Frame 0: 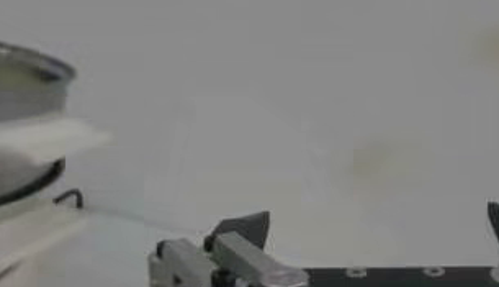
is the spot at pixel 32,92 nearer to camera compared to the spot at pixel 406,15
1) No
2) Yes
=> 2
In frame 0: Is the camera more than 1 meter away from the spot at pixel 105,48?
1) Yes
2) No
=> 2
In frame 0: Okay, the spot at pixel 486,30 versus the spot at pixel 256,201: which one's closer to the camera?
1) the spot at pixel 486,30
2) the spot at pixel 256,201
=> 1
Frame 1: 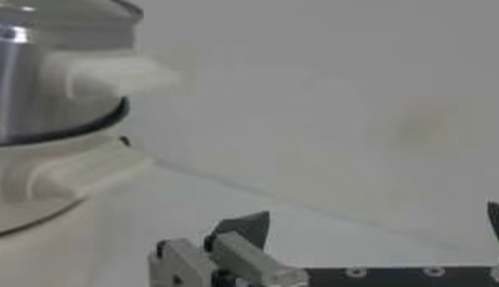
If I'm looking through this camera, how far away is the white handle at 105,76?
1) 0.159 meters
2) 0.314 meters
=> 2
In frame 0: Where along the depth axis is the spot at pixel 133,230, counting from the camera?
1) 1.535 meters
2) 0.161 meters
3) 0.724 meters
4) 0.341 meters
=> 3
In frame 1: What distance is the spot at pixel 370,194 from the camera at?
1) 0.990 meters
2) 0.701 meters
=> 2
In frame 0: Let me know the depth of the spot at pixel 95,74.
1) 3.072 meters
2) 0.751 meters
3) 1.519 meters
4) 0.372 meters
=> 2
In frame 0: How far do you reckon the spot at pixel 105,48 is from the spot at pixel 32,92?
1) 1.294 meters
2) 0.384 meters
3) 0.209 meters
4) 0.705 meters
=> 2
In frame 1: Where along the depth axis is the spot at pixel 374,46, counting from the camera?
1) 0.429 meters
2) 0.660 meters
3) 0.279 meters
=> 2
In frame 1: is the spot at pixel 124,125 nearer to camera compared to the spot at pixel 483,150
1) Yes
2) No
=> 2
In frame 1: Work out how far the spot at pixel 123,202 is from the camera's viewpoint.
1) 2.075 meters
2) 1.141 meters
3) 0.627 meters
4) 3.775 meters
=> 3
